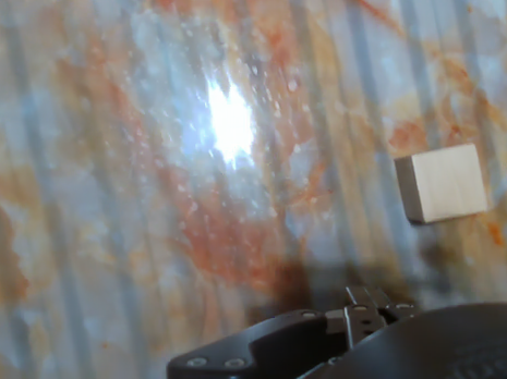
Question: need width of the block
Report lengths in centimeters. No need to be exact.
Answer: Around 6 centimetres across.

